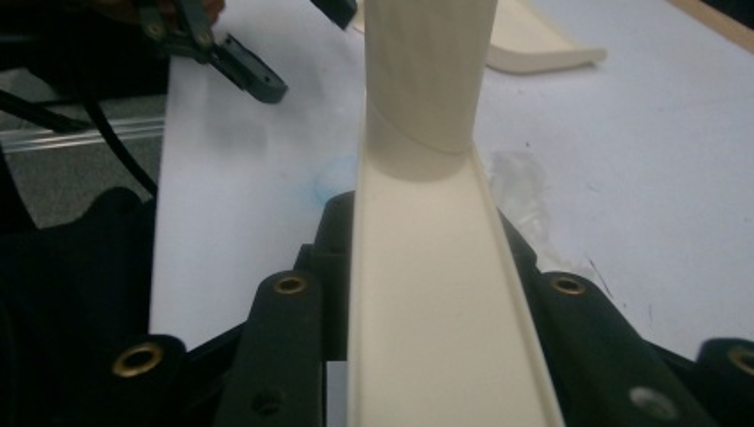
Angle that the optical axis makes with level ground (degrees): 51
